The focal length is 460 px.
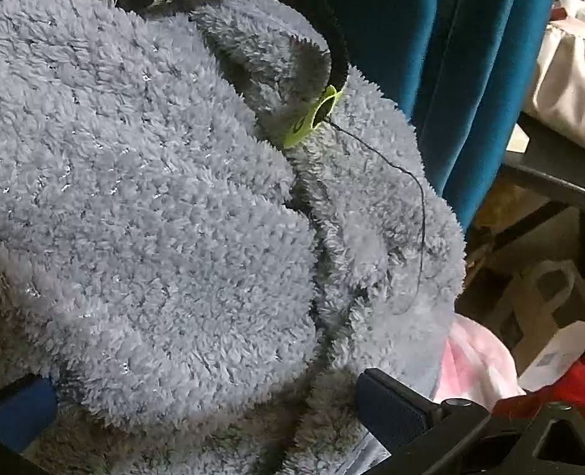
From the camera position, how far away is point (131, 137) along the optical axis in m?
0.11

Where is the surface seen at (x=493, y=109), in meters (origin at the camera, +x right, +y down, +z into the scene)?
(0.156, -0.097, 0.321)

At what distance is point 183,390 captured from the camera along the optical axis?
0.12m

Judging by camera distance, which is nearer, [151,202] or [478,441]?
[478,441]

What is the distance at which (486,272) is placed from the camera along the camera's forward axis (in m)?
1.13

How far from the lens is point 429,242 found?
19.9cm

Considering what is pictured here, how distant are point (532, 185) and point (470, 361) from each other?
0.572 ft

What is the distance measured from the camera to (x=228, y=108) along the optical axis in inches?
5.62

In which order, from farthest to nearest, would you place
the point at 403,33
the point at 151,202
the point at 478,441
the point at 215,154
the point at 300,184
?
the point at 403,33
the point at 300,184
the point at 215,154
the point at 151,202
the point at 478,441

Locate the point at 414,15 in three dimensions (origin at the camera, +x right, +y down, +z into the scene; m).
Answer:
(0.071, -0.120, 0.228)

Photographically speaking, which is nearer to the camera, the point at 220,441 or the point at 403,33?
the point at 220,441

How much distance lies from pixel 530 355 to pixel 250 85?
0.98 meters

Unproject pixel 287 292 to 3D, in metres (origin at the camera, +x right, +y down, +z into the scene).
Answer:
(-0.002, 0.018, 0.150)

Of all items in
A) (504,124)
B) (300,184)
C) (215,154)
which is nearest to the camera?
(215,154)

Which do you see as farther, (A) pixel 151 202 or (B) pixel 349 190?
(B) pixel 349 190

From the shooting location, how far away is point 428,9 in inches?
8.79

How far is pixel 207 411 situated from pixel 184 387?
1.2 centimetres

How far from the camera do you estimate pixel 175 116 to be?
123 millimetres

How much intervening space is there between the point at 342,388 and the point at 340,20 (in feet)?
0.66

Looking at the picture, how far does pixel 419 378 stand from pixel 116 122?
15.6cm

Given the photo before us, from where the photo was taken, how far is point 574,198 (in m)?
0.39

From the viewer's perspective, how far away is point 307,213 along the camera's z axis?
163 mm
